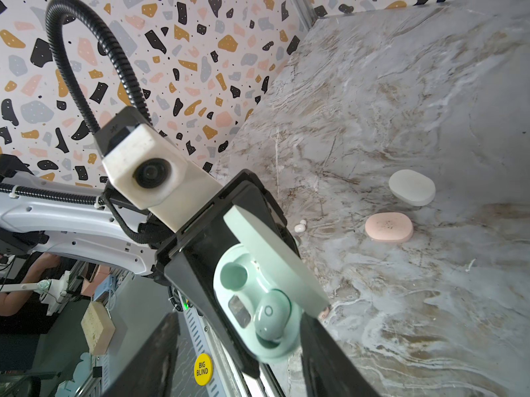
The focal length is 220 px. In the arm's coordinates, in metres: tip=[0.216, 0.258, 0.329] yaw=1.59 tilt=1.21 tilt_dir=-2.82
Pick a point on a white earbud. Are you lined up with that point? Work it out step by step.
White earbud: pixel (300, 227)
Spot straight below the gripper: (259, 327)
Error right in the image ≈ -0.078 m (measured in the arm's xy plane; from this camera angle, the point appears right of the landing spot)
Error up in the image ≈ 0.197 m
Image right, in the arm's axes = (cos(yaw), sin(yaw)) = (cos(1.59), sin(1.59)) = (-0.019, 1.000)
Image up, in the arm's axes = (-sin(yaw), cos(yaw)) = (-1.000, -0.019)
Move = error right · image right + error up · image up = -0.078 · (-0.019, 1.000) + 0.197 · (-1.000, -0.019) = (-0.196, -0.082) m
Goal = tip + move = (0.216, 0.258) + (-0.196, -0.082) = (0.020, 0.176) m
Length of the move = √((-0.196)² + (-0.082)²) = 0.212 m
Lined up (within 0.02 m)? 0.212 ≥ 0.02, so no
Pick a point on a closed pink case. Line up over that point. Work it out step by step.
Closed pink case: pixel (389, 227)
Spot straight below the gripper: (259, 327)
Error right in the image ≈ 0.061 m
Error up in the image ≈ 0.141 m
Image right, in the arm's axes = (cos(yaw), sin(yaw)) = (cos(1.59), sin(1.59)) = (-0.019, 1.000)
Image up, in the arm's axes = (-sin(yaw), cos(yaw)) = (-1.000, -0.019)
Move = error right · image right + error up · image up = 0.061 · (-0.019, 1.000) + 0.141 · (-1.000, -0.019) = (-0.142, 0.058) m
Goal = tip + move = (0.216, 0.258) + (-0.142, 0.058) = (0.074, 0.316) m
Length of the move = √((-0.142)² + 0.058²) = 0.153 m
Lined up to begin with (within 0.02 m)? 0.153 ≥ 0.02, so no
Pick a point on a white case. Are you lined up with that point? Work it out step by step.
White case: pixel (412, 187)
Spot straight below the gripper: (259, 327)
Error right in the image ≈ 0.109 m
Error up in the image ≈ 0.187 m
Image right, in the arm's axes = (cos(yaw), sin(yaw)) = (cos(1.59), sin(1.59)) = (-0.019, 1.000)
Image up, in the arm's axes = (-sin(yaw), cos(yaw)) = (-1.000, -0.019)
Move = error right · image right + error up · image up = 0.109 · (-0.019, 1.000) + 0.187 · (-1.000, -0.019) = (-0.189, 0.105) m
Goal = tip + move = (0.216, 0.258) + (-0.189, 0.105) = (0.027, 0.363) m
Length of the move = √((-0.189)² + 0.105²) = 0.216 m
Lined up (within 0.02 m)? 0.216 ≥ 0.02, so no
